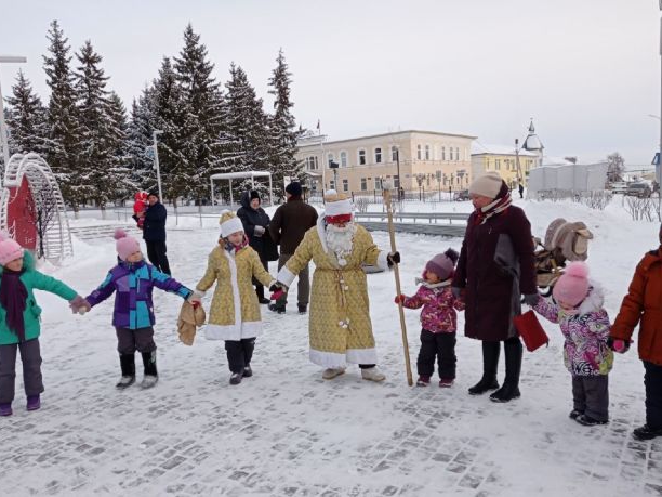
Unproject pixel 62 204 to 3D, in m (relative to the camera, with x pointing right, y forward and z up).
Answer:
(-8.11, 15.82, 1.34)

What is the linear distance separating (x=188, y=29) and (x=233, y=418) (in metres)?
44.3

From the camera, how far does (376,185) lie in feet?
213

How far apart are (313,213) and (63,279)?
7.50 meters

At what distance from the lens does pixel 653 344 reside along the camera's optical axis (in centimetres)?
355

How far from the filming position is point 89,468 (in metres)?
3.64

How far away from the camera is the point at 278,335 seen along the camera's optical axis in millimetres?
7071

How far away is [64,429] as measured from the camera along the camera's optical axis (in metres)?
4.31

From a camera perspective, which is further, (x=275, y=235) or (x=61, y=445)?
(x=275, y=235)

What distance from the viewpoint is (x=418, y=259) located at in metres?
13.6

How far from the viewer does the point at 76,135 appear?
37.5m

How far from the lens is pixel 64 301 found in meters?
9.56

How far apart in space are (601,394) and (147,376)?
4070 mm

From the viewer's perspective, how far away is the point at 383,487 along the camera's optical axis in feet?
10.8

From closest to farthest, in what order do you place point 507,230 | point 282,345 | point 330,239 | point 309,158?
point 507,230 → point 330,239 → point 282,345 → point 309,158

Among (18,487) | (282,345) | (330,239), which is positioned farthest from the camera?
(282,345)

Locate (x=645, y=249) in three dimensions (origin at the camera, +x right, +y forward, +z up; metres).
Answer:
(7.26, 12.57, -0.02)

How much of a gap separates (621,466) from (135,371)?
4.43m

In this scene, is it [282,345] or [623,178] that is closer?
[282,345]

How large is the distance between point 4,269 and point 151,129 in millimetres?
45332

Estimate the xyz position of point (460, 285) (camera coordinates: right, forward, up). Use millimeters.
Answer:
(1130, 4708, -322)

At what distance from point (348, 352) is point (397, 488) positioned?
1.91 metres

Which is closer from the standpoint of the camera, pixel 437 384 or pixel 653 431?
pixel 653 431
